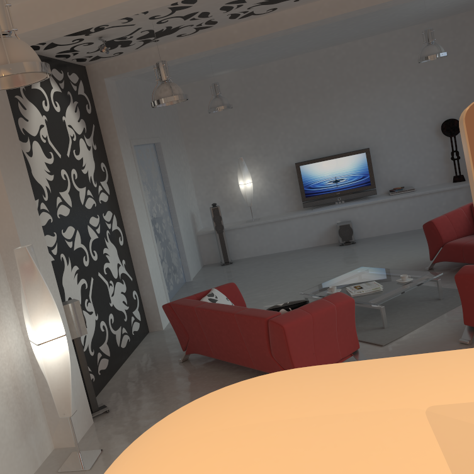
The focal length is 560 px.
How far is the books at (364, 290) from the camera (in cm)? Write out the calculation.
Endpoints: (348, 293), (382, 285)
Real size ≈ 38.8 cm
Size in the image = √((382 − 348)² + (293 − 285)²) = 35 px
Depth = focal length × real size / size in the image = 560 × 38.8 / 35 = 620.8 cm
